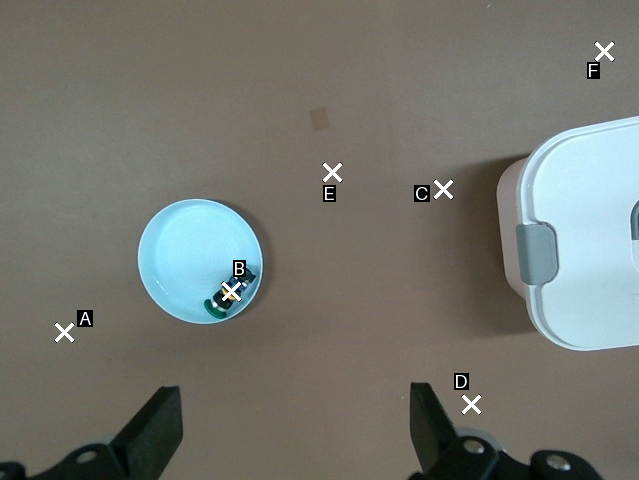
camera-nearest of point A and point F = point F
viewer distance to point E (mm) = 549
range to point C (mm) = 543
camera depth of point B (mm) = 544
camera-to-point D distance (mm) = 589
